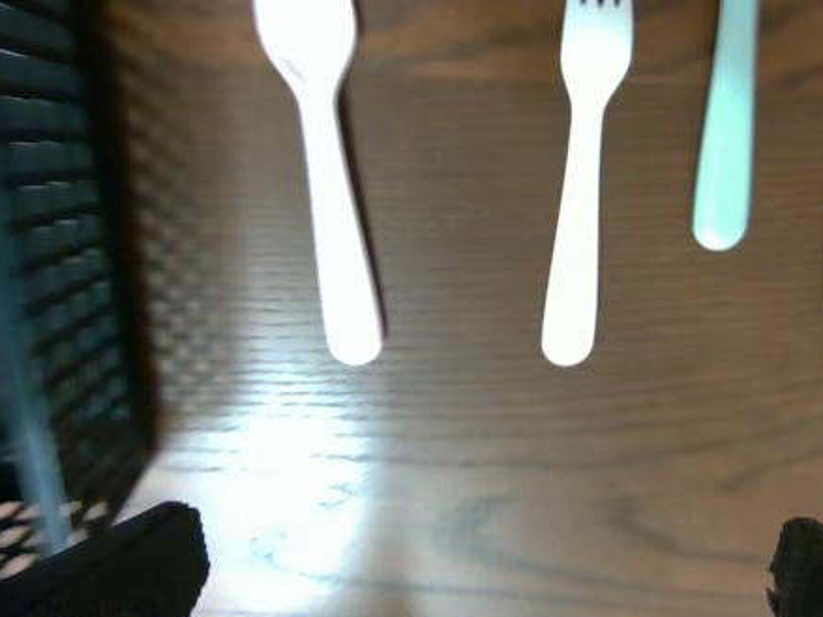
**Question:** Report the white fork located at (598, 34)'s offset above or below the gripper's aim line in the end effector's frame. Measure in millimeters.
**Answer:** up 79

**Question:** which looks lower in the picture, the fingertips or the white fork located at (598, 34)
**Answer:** The fingertips.

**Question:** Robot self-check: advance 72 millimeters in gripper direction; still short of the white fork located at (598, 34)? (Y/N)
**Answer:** Y.

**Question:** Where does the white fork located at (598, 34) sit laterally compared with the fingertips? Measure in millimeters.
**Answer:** right 41

